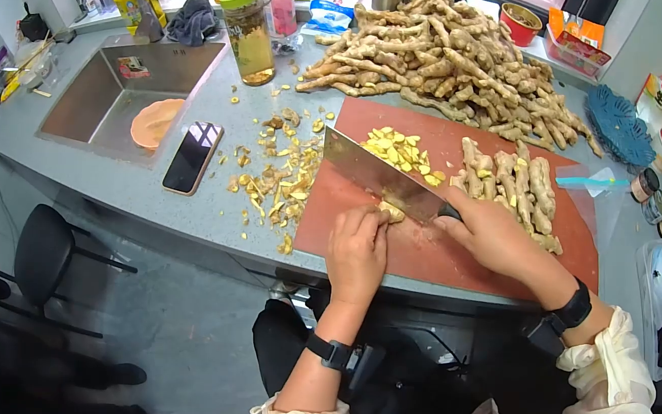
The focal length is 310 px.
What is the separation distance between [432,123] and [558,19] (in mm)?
555

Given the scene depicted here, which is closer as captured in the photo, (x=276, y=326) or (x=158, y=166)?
(x=158, y=166)

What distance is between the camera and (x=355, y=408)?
426 millimetres

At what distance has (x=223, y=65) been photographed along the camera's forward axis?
63.2cm

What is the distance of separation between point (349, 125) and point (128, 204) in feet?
1.452

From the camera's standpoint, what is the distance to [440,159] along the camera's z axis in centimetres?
49.3

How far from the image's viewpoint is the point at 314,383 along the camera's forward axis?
1.116 feet

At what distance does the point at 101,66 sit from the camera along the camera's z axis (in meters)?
0.777

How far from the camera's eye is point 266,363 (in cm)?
60.4

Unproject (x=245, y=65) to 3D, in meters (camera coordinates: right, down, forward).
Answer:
(-0.169, -0.273, 0.544)

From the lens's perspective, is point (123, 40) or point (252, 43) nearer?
point (252, 43)

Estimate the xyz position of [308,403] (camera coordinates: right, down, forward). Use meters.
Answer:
(-0.029, 0.243, 0.328)

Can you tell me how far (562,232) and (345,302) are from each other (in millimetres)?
394

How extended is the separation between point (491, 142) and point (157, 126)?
2.863 ft

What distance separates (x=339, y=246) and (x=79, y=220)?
1750mm

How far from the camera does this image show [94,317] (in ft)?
3.798

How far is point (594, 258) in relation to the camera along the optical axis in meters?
0.403

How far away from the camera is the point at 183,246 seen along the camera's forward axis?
126.0 centimetres

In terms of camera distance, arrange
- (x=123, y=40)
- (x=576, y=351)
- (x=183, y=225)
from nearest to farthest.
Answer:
(x=576, y=351), (x=183, y=225), (x=123, y=40)

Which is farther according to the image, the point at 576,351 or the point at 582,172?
the point at 582,172

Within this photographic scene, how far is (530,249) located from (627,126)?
2.292 feet

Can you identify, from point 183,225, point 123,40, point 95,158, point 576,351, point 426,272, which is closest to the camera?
point 576,351

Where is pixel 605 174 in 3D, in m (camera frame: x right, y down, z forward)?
(0.595, -0.057, 0.475)
